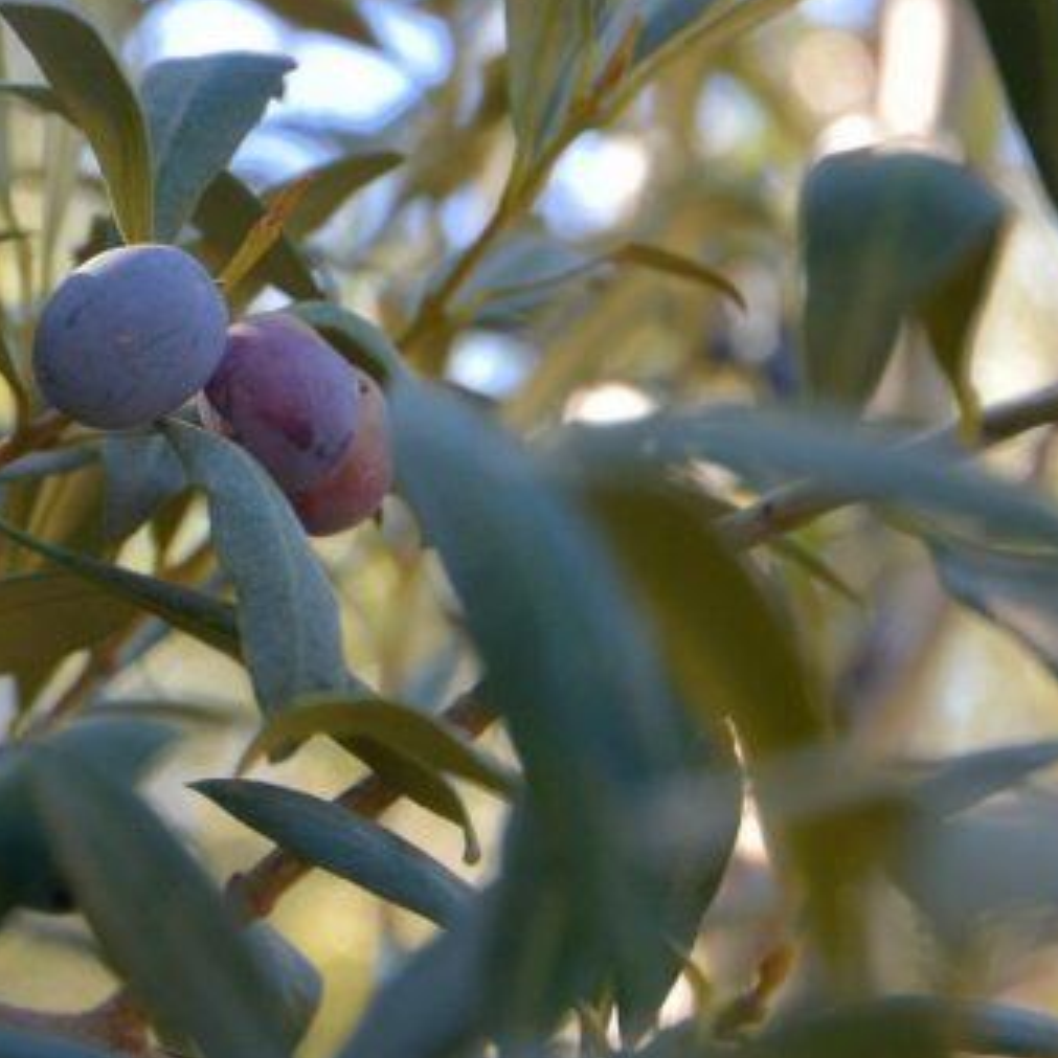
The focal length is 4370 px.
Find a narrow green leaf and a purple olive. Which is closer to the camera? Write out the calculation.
Narrow green leaf: at (560, 682), depth: about 28.1 cm
Purple olive: at (130, 337), depth: about 37.6 cm
Compare the depths: 28.1 < 37.6
Closer: narrow green leaf
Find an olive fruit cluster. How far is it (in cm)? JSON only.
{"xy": [237, 368], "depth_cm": 40.0}
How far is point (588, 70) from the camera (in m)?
0.423
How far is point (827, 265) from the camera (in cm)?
36.7
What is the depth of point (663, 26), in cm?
43.1
